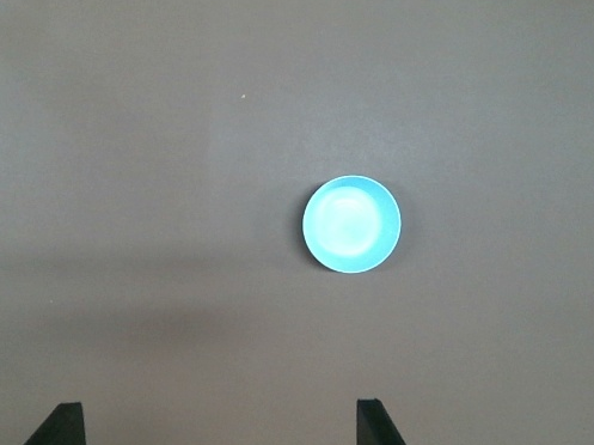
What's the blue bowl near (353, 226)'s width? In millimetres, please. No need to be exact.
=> 125 mm
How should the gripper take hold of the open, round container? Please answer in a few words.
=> Grasp it gently by the rim.
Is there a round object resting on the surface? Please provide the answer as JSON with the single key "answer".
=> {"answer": "yes"}
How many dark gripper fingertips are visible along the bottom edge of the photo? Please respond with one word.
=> Two
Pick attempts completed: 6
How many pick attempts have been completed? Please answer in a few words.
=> 6 pick attempts
